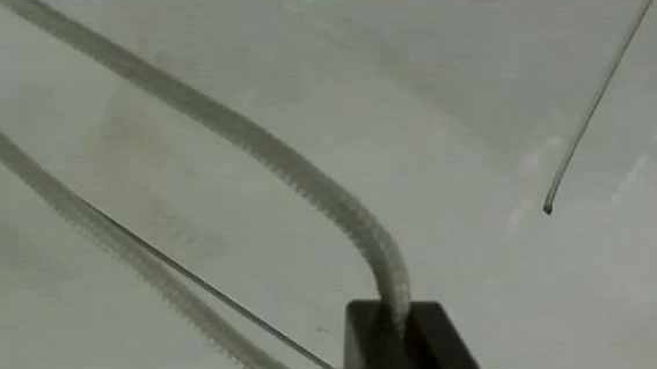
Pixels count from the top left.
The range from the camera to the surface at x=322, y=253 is 0.491 metres.
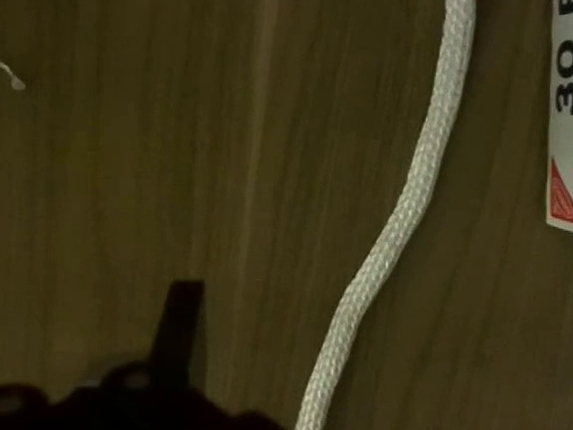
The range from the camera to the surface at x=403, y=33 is 0.338 metres.
